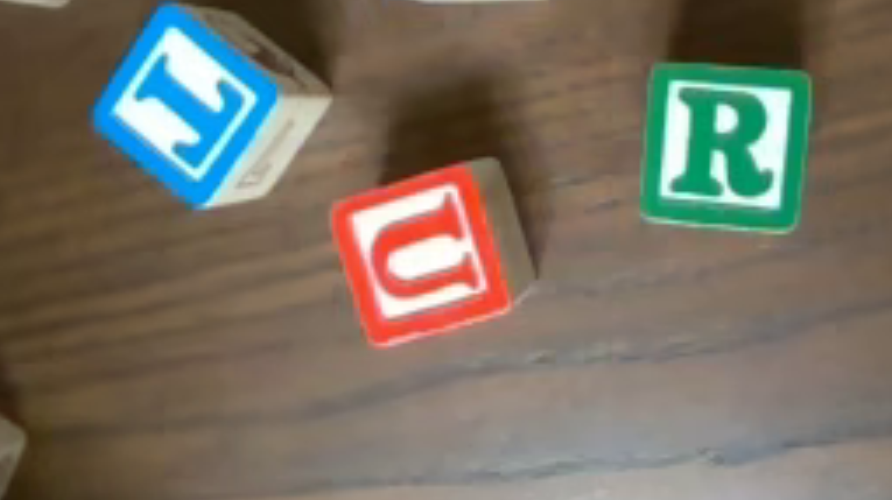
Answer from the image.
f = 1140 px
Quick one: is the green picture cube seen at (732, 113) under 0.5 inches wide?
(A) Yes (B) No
B
